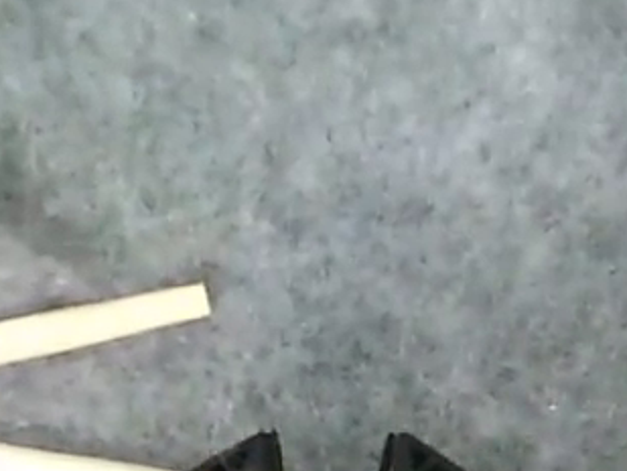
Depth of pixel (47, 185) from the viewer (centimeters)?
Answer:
12.6cm
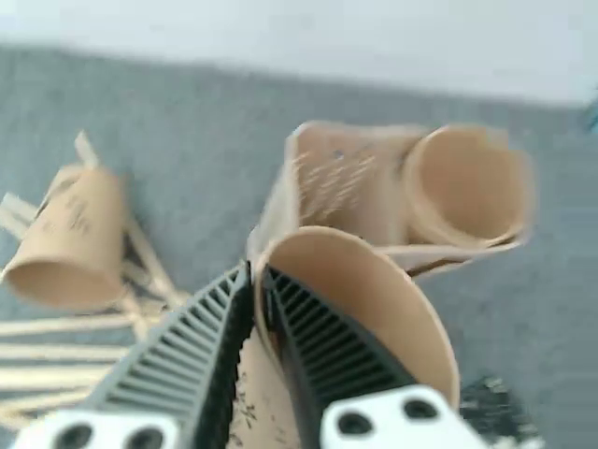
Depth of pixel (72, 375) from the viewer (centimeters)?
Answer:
31.0cm
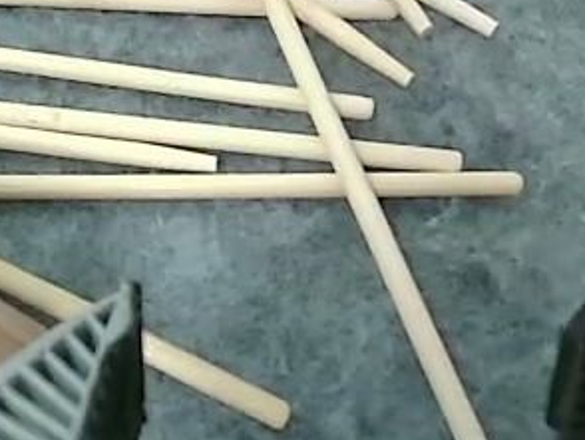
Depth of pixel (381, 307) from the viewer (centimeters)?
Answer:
19.5cm
